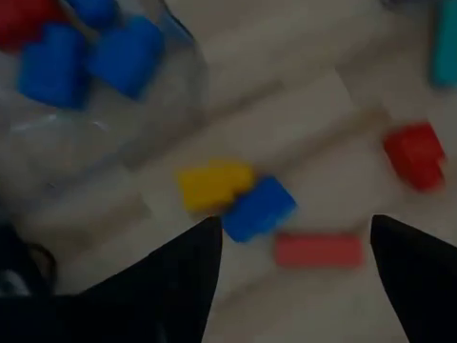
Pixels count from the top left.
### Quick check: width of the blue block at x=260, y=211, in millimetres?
around 35 mm

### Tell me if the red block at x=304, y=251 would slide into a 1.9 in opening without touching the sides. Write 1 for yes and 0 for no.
1

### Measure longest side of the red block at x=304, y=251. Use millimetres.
around 78 mm

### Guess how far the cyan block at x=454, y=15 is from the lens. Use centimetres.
around 27.4 cm

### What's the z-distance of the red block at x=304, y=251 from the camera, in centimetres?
around 26.3 cm

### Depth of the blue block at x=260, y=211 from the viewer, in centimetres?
around 24.1 cm

